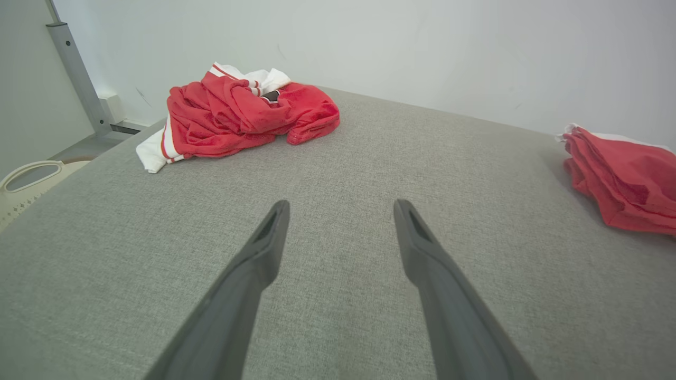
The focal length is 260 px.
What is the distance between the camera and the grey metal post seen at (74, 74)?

Around 65.2 centimetres

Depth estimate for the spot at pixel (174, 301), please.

Around 17.3 centimetres

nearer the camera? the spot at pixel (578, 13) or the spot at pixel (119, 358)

The spot at pixel (119, 358)

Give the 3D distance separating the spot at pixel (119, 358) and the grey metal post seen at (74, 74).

Around 88.5 centimetres

